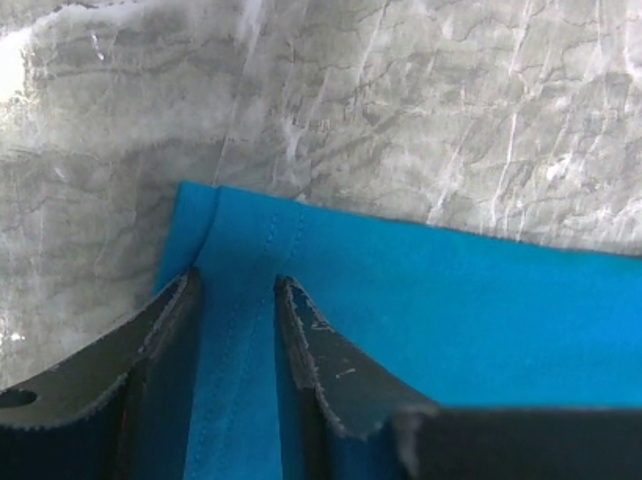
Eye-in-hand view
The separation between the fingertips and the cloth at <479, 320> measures 8cm.
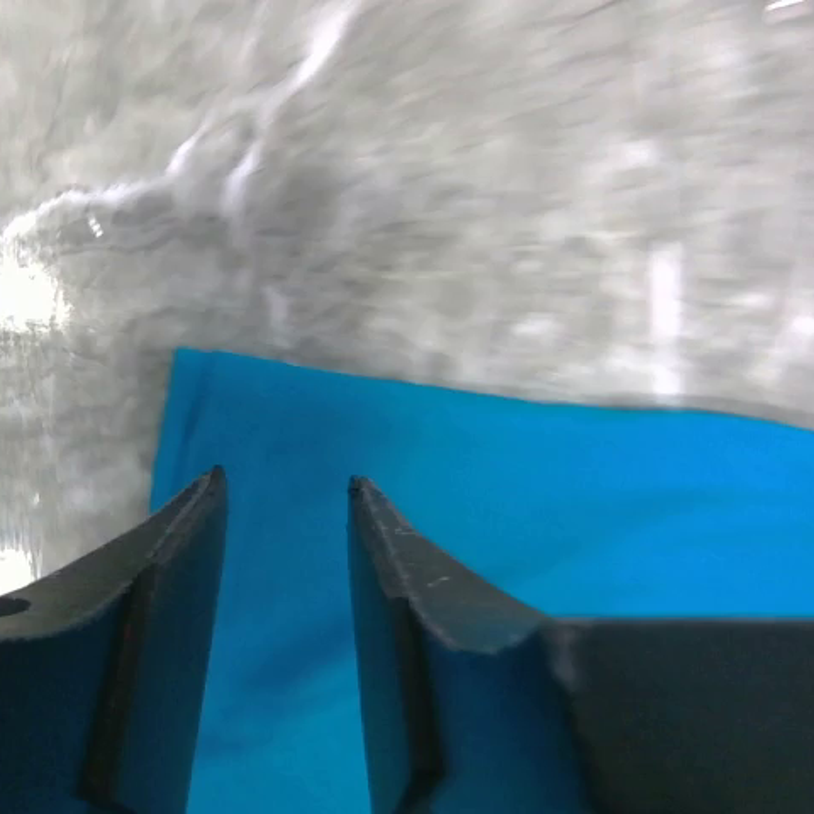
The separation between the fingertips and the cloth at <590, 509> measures 12cm.
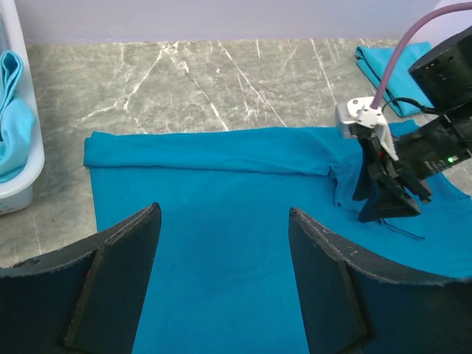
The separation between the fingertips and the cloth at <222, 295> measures 23cm.
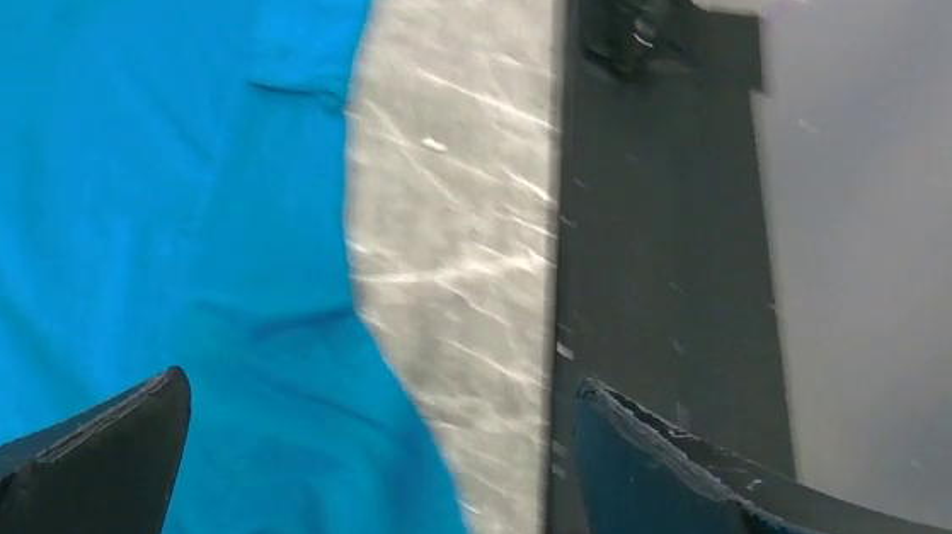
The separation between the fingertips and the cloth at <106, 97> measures 36cm.
